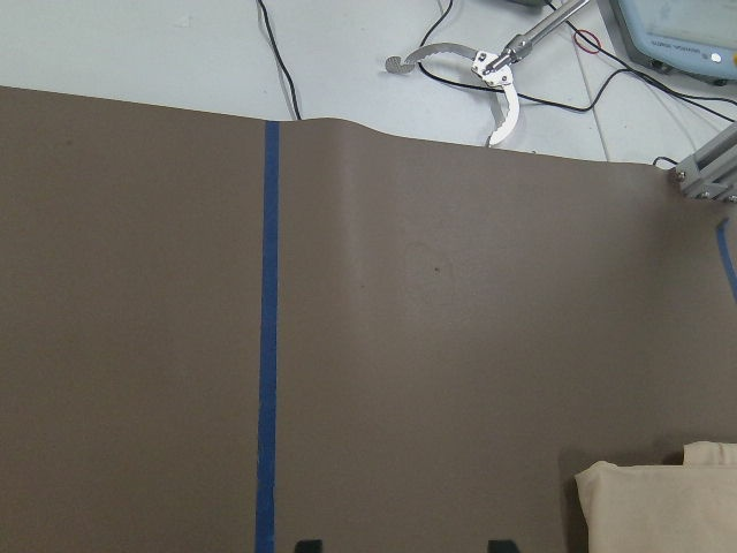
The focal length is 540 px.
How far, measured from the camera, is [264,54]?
568mm

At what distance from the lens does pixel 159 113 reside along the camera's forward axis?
38.1cm

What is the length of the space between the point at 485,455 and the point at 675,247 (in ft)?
0.866

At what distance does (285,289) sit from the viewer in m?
0.352

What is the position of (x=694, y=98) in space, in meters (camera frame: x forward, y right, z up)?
(0.736, 0.450, 0.250)

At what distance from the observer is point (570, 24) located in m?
0.730

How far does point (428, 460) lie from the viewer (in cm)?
33.0

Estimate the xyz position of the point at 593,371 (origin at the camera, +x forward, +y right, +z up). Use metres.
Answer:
(0.387, 0.162, -0.066)

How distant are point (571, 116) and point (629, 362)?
0.371 metres

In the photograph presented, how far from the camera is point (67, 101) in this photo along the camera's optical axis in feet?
1.199

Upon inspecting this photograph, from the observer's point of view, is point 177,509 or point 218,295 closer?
point 177,509

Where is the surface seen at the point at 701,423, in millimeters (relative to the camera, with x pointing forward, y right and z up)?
(393, 245, -106)

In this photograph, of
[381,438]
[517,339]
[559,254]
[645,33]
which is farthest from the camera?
[645,33]

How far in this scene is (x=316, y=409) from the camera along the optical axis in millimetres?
325

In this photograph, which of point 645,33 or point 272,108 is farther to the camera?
point 645,33

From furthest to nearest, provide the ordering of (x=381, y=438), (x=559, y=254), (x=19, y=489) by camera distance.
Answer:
(x=559, y=254) → (x=381, y=438) → (x=19, y=489)

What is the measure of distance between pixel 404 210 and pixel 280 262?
10.5cm

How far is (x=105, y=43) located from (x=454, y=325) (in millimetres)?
437

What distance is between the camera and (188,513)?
0.935ft

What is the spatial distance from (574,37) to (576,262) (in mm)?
445

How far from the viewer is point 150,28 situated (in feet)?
1.779

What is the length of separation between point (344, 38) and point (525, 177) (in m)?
0.295

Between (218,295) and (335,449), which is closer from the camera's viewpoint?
(335,449)
